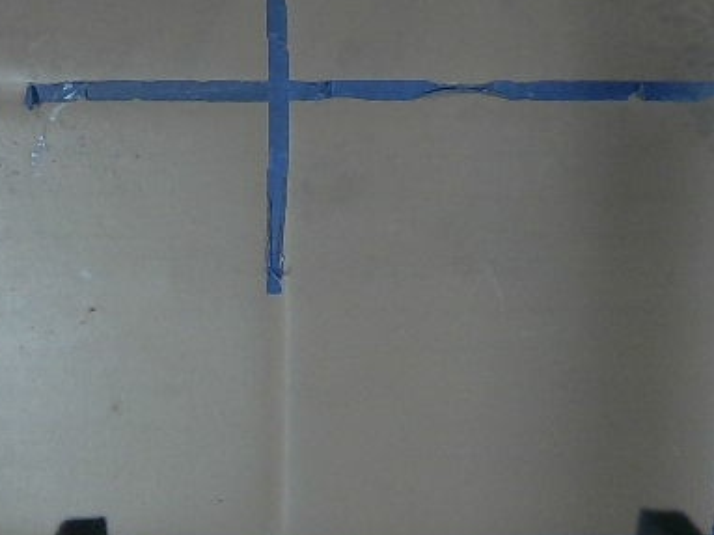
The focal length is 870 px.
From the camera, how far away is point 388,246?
0.440 m

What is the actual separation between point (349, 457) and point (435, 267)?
11.0cm

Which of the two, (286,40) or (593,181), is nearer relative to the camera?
(286,40)

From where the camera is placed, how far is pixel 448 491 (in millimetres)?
468

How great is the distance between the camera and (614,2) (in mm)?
426

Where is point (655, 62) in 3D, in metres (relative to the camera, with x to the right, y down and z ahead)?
(0.147, -0.102, 0.433)

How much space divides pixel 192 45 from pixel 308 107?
0.064m

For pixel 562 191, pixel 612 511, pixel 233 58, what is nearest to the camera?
pixel 233 58

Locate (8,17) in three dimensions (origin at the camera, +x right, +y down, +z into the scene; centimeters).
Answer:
(-16.7, -12.0, 40.1)

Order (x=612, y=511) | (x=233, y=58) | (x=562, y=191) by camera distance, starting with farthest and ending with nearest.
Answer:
(x=612, y=511)
(x=562, y=191)
(x=233, y=58)

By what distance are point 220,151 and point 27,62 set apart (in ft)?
0.337

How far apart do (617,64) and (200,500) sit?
308mm

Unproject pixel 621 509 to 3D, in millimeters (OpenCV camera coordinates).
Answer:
(141, 129, 479)

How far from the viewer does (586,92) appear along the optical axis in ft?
1.422

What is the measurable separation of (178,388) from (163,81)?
6.16 inches

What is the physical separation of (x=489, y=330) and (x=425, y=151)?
9.8cm

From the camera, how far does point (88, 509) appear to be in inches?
17.81

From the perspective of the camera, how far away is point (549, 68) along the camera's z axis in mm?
429

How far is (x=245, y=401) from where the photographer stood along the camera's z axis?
0.449 metres

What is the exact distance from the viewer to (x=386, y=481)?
0.464 m

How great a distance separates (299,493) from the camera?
0.461 metres

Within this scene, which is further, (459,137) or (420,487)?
(420,487)
